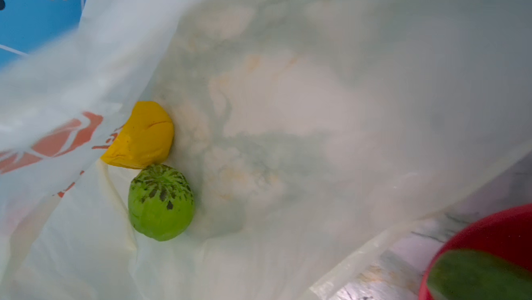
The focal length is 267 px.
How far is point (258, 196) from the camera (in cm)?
24.1
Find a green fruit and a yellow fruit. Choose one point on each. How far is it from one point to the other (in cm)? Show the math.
Green fruit: at (161, 201), depth ≈ 24.7 cm
Yellow fruit: at (142, 135), depth ≈ 27.1 cm
Offset across the image ≈ 6.7 cm
Depth offset = 27.1 − 24.7 = 2.4 cm
Distance = √(offset across the image² + depth offset²) = √(6.7² + 2.4²) = 7.1 cm
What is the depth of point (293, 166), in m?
0.217
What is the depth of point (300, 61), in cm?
20.5
